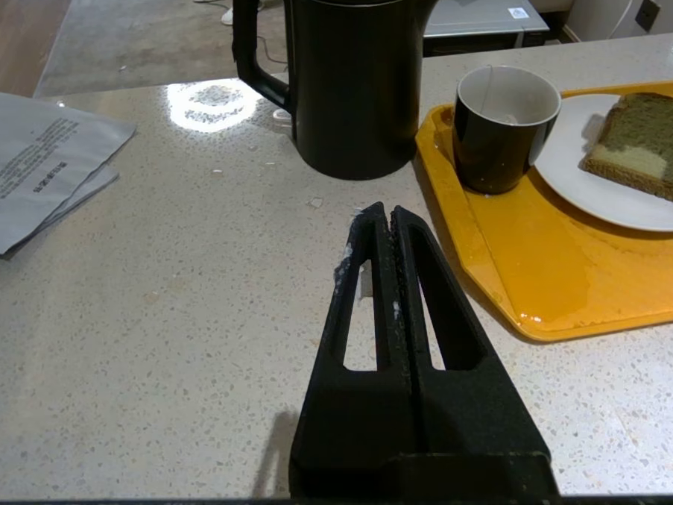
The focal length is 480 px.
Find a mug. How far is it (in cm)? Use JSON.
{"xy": [507, 99], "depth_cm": 46.9}
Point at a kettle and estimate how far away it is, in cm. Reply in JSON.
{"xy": [358, 10], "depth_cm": 36.5}
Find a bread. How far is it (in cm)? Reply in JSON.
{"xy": [649, 155], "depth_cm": 47.9}
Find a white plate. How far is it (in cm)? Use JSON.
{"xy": [613, 201], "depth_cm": 46.3}
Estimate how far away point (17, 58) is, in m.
2.135
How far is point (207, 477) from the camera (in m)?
0.321
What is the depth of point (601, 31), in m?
1.939
